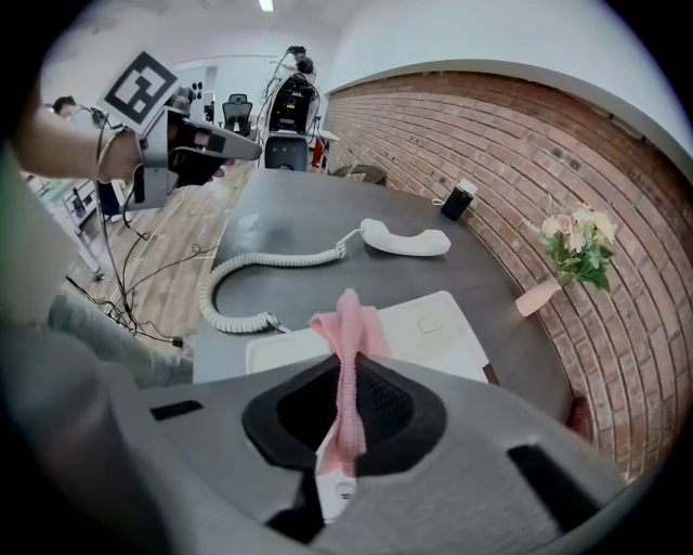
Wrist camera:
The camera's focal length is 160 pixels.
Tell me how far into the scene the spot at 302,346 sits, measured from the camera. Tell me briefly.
The depth of the spot at 302,346 is 12.4 cm.
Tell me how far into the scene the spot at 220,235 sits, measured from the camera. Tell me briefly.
The depth of the spot at 220,235 is 113.8 cm.
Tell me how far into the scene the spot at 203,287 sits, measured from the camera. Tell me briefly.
The depth of the spot at 203,287 is 14.4 cm.
